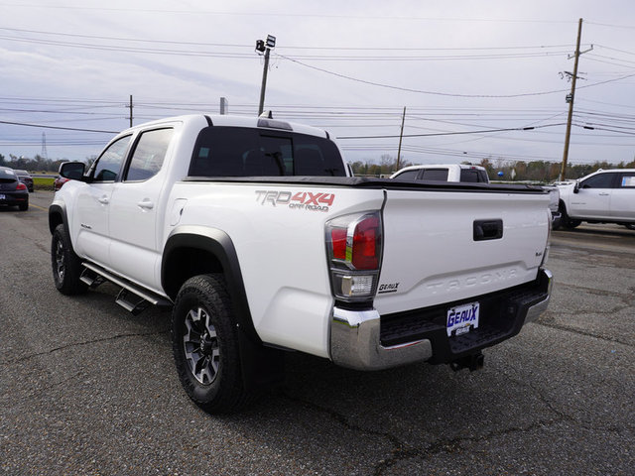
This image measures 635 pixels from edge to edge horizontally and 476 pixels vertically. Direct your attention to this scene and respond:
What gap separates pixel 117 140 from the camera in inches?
181

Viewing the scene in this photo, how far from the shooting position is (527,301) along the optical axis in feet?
9.61

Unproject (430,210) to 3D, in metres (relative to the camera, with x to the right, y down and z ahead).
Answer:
(0.57, -0.14, 2.33)

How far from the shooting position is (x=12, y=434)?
2.54 metres

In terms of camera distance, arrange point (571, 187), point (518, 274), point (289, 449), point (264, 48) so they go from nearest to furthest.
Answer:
1. point (289, 449)
2. point (518, 274)
3. point (571, 187)
4. point (264, 48)

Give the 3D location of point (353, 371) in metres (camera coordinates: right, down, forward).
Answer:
(0.27, 1.01, 3.49)

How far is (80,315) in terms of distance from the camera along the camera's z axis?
4.63 metres

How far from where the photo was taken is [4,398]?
2.94 metres

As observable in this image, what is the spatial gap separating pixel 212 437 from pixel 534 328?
3442 mm

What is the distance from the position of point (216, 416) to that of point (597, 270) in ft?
25.4

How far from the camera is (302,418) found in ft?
9.13

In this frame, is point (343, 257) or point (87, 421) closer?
point (343, 257)

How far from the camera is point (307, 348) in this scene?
2.24 meters

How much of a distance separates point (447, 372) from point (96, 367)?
8.68 feet

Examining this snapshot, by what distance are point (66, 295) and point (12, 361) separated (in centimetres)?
196

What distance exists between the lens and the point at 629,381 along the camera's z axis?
11.4ft

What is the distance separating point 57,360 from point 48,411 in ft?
2.70

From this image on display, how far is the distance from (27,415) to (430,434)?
7.81 feet

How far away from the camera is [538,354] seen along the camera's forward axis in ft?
12.9

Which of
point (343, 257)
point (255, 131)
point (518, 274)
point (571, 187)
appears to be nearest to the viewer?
point (343, 257)

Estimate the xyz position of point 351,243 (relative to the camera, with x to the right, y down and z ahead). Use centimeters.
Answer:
(15, 2, 205)

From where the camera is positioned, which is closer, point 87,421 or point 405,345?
point 405,345
